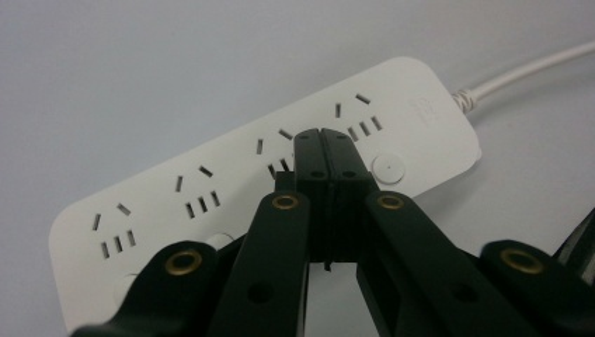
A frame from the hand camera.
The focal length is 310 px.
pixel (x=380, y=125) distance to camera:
14.9 centimeters.
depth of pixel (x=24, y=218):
17.9 centimeters.
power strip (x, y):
(x=212, y=190)
